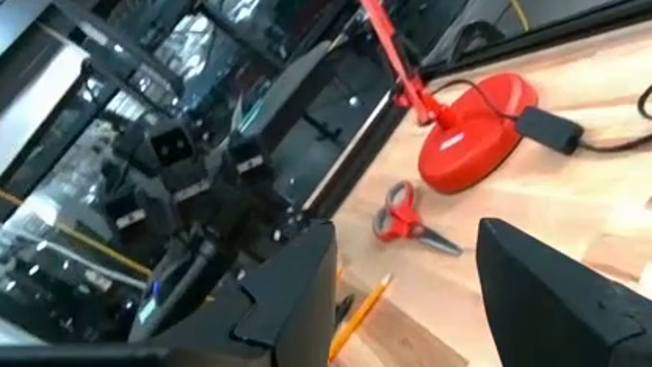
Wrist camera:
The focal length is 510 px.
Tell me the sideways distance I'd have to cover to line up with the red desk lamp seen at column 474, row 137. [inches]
3.8 inches right or so.
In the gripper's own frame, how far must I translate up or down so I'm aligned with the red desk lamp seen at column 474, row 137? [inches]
Go 4.2 inches down.
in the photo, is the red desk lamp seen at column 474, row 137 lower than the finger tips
No.
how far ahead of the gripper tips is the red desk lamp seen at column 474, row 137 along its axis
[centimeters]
The red desk lamp seen at column 474, row 137: 37.9 centimeters.
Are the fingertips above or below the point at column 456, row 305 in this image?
The fingertips appear above the point at column 456, row 305 in the image.
